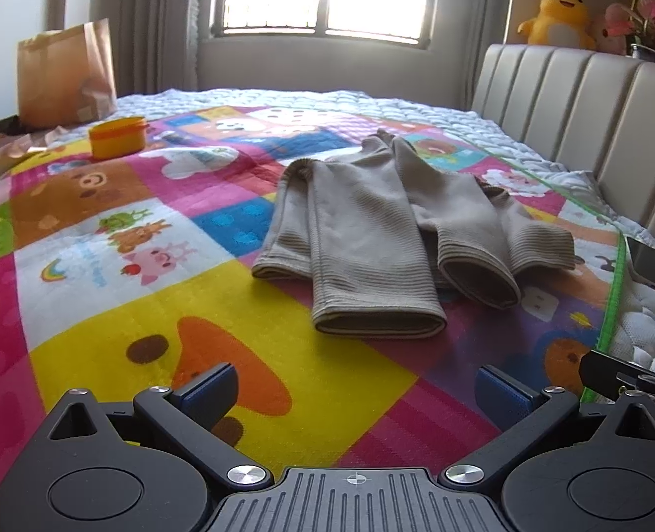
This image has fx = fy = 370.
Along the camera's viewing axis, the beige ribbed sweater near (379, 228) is 0.341 metres out.
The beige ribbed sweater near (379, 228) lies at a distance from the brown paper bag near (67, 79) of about 1.106 metres.
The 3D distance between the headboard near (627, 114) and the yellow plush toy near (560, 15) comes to 0.825 metres.
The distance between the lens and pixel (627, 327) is 0.271 metres.
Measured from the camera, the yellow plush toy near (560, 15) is 0.942 metres away.
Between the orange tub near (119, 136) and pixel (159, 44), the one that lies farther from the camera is pixel (159, 44).
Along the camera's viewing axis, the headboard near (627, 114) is 0.504 metres out.
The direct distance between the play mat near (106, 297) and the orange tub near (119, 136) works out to 0.458 metres.
